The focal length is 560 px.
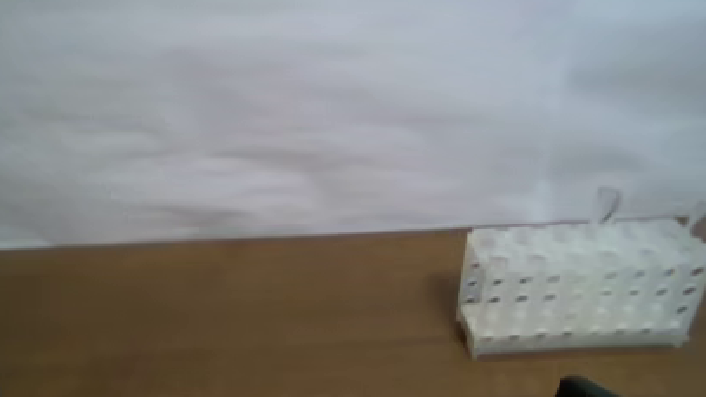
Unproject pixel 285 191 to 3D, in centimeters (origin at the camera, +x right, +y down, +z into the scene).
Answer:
(-7.6, -0.8, 61.3)

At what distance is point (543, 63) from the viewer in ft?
1.891

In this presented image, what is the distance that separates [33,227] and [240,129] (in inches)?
10.79

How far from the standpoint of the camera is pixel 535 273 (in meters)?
0.454

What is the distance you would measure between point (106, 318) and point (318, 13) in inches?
13.91

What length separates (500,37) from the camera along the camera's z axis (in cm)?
55.8

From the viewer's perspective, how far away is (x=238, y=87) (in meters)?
0.548

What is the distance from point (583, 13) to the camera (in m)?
0.557

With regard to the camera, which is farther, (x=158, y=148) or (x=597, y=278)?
(x=158, y=148)

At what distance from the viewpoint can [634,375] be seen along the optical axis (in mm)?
479

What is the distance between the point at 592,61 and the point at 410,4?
0.626 feet

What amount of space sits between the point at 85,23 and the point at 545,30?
0.434 m

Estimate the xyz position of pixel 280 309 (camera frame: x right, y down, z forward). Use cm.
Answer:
(-7.1, 10.6, 53.2)

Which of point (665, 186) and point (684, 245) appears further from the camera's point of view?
point (665, 186)

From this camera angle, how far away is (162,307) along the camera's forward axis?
1.736 feet

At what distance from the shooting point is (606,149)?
634 millimetres

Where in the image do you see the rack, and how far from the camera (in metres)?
(587,290), 0.471 metres

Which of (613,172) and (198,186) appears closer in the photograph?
(198,186)
